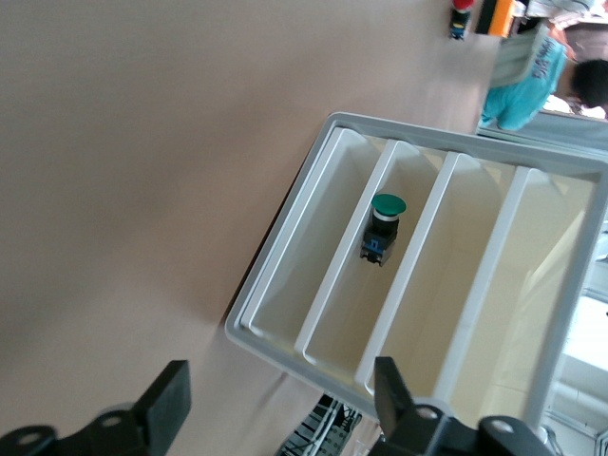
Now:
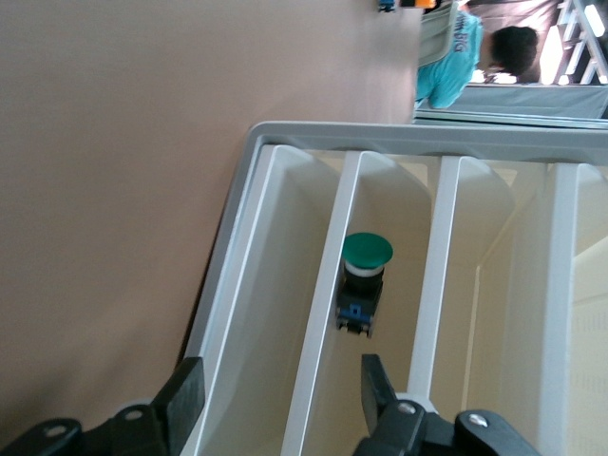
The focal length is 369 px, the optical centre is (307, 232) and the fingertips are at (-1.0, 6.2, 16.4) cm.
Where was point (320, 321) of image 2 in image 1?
[347, 245]
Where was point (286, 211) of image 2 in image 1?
[341, 176]
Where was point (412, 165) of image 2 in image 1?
[432, 156]
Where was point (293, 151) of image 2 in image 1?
[354, 134]
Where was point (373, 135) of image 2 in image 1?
[409, 131]
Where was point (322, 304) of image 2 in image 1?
[351, 233]
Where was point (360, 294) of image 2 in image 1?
[379, 234]
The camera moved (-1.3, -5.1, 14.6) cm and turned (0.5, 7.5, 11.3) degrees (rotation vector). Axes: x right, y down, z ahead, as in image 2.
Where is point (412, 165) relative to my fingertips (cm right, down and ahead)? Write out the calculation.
Same point in image 1: (432, 156)
Lens distortion: small
With the camera's turn undone = (432, 156) rotated by (-0.5, -7.5, -11.3) degrees = (364, 144)
Parallax in x = 364 − 412 = -48 px
Pixels from centre = 364 − 307 = 57 px
Depth = (focal length × move right − pixels from centre × move ahead) / parallax = (369 × (-1.3) − 57 × 14.6) / (-48) = (-479.7 − 832.2) / (-48) = -1311.9 / (-48) = 27.3 cm
Right of the camera = (x − centre x) × depth / focal length = (412 − 307) × 27.3 / 369 = 7.8 cm
Down from the camera = (y − centre y) × depth / focal length = (165 − 232) × 27.3 / 369 = -5.0 cm
From the fingertips = (right, down, depth) − fingertips = (7.8, -5.0, 27.3) − (-1.0, 6.2, 16.4) = (8.8, -11.2, 10.9) cm
Would closing now pinch that exact spot? no
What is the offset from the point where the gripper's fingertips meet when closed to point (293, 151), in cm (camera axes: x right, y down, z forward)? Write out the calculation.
Same point in image 1: (354, 134)
Lens distortion: small
With the camera's turn undone = (354, 134) rotated by (-0.5, -7.5, -11.3) degrees = (286, 135)
Parallax in y = 135 − 151 = -16 px
Pixels from centre = 135 − 232 = -97 px
Depth = (focal length × move down − pixels from centre × move ahead) / parallax = (369 × (-5.1) − (-97) × 14.6) / (-16) = (-1881.9 − (-1416.2)) / (-16) = -465.7 / (-16) = 29.1 cm
Right of the camera = (x − centre x) × depth / focal length = (293 − 307) × 29.1 / 369 = -1.1 cm
Down from the camera = (y − centre y) × depth / focal length = (151 − 232) × 29.1 / 369 = -6.4 cm
From the fingertips = (right, down, depth) − fingertips = (-1.1, -6.4, 29.1) − (-1.0, 6.2, 16.4) = (-0.1, -12.6, 12.7) cm
Would closing now pinch that exact spot? no
